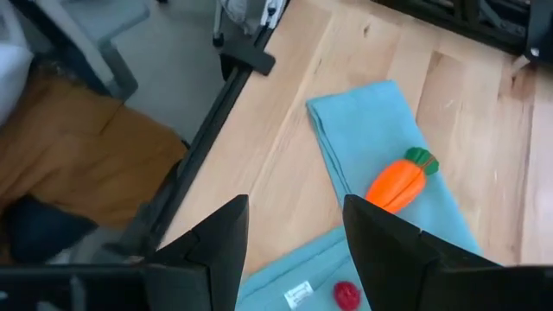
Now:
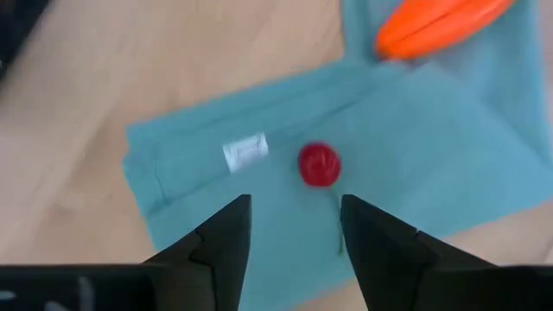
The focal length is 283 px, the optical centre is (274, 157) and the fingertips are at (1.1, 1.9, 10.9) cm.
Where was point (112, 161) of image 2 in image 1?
out of view
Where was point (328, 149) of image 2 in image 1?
[351, 285]
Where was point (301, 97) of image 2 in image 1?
[325, 251]
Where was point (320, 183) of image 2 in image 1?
[350, 307]
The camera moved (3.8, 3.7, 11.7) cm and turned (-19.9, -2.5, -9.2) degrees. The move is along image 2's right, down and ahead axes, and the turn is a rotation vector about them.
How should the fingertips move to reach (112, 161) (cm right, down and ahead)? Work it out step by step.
In image 1: out of view, so can't triangulate
Depth ≈ 16.1 cm
Right of the camera = (x − centre x) × depth / focal length = (112 − 274) × 16.1 / 283 = -9.2 cm
Down from the camera = (y − centre y) × depth / focal length = (161 − 157) × 16.1 / 283 = 0.2 cm
Offset = (right, down, depth) − fingertips = (-9.2, 0.2, 16.1) − (1.1, 1.9, 10.9) = (-10.3, -1.7, 5.2) cm
Between the fingers? no
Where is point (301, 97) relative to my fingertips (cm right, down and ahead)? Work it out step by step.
In image 1: (325, 251)
Lens distortion: small
With the camera's turn undone = (325, 251) rotated by (19.9, 2.5, 9.2) degrees = (327, 158)
Shift in y = 158 − 97 = 61 px
Pixels from centre = 158 − 157 = 1 px
Depth = (focal length × move down − pixels from centre × move ahead) / shift = (283 × 3.7 − 1 × 11.7) / 61 = (1047.1 − 11.7) / 61 = 1035.4 / 61 = 17.0 cm
Right of the camera = (x − centre x) × depth / focal length = (301 − 274) × 17.0 / 283 = 1.6 cm
Down from the camera = (y − centre y) × depth / focal length = (97 − 157) × 17.0 / 283 = -3.6 cm
Offset = (right, down, depth) − fingertips = (1.6, -3.6, 17.0) − (1.1, 1.9, 10.9) = (0.5, -5.5, 6.1) cm
Between the fingers? no
